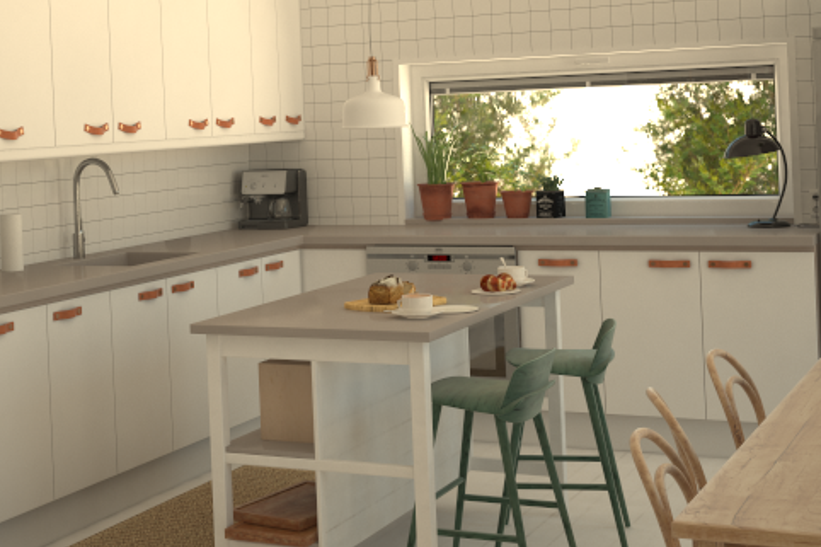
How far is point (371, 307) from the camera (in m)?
4.889
